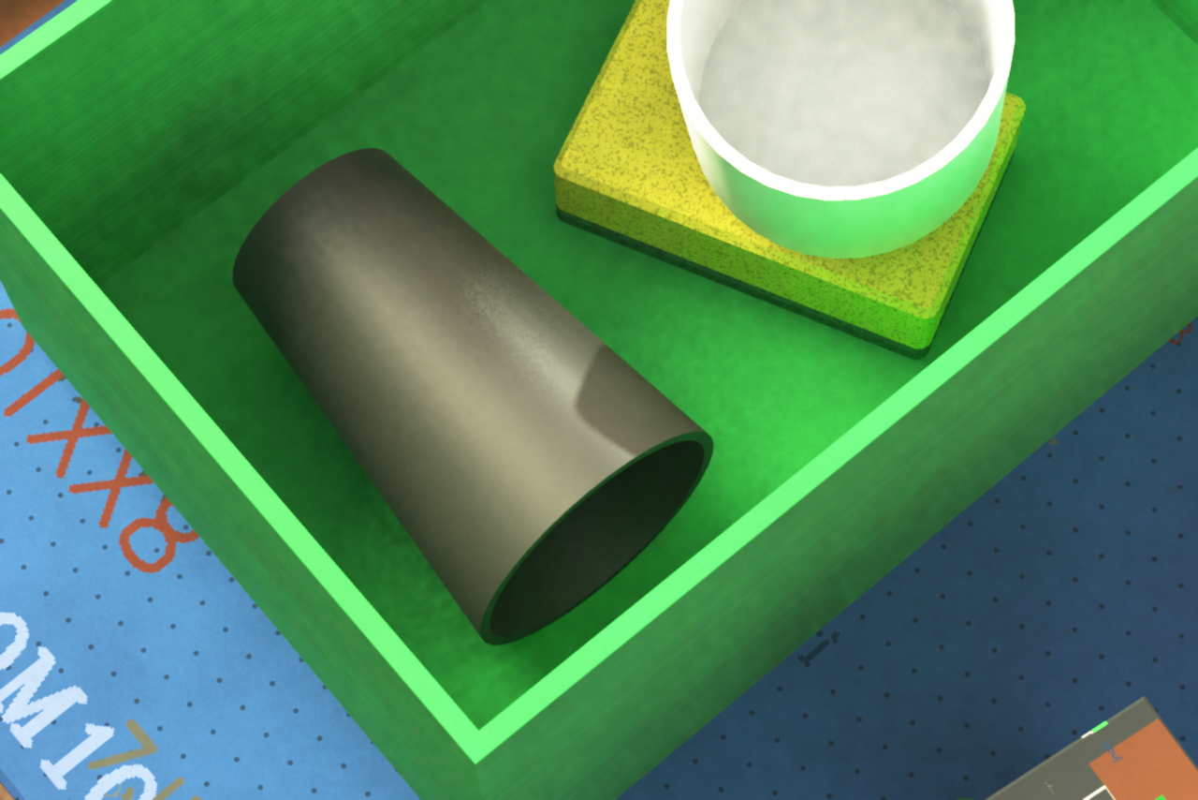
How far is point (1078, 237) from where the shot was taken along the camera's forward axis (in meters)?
0.770

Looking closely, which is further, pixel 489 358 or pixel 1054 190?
pixel 1054 190

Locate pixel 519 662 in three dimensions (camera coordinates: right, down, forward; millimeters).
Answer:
(-20, 66, 727)

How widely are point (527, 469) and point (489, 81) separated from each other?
0.159m

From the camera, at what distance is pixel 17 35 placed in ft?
2.629

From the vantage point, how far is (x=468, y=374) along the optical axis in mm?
681

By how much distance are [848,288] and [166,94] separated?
0.178m

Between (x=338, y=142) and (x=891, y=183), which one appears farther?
(x=338, y=142)

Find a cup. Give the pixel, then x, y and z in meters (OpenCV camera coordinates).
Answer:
(467,393), at (-0.031, -0.001, 0.680)

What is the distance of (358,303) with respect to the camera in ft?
2.279

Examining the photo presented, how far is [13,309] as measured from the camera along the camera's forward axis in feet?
2.523

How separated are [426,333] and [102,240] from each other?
4.38 inches

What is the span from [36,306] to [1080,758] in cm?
27.6

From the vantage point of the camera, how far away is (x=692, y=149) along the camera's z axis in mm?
749

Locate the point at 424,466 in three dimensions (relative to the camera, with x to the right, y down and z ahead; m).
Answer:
(-0.041, 0.016, 0.683)

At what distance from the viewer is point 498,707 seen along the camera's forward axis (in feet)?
2.369

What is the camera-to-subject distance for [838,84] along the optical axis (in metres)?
0.738

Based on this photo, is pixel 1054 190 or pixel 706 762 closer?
pixel 706 762
